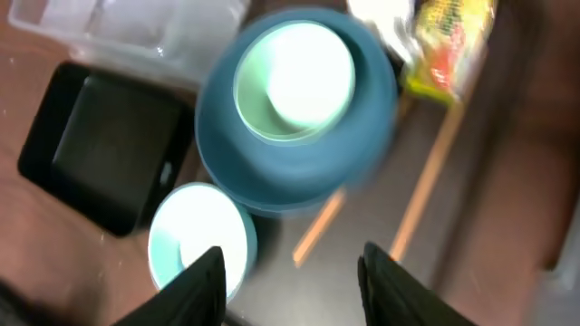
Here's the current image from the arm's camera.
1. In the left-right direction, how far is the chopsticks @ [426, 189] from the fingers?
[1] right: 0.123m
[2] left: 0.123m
1
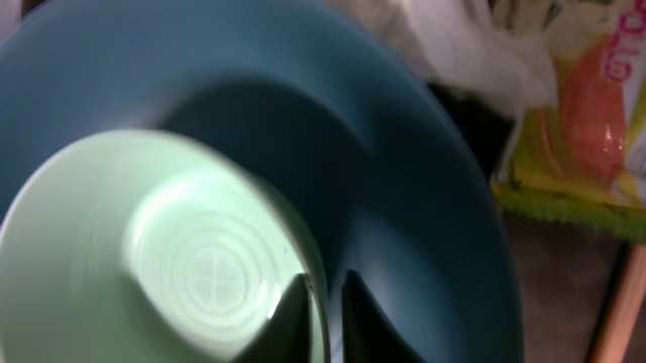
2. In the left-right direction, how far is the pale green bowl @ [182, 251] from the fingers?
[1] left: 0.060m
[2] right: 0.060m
1
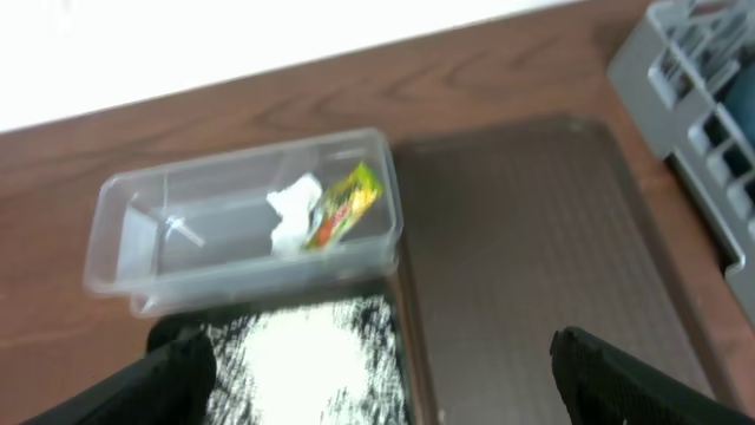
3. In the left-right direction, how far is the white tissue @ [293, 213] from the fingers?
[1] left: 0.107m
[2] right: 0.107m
1
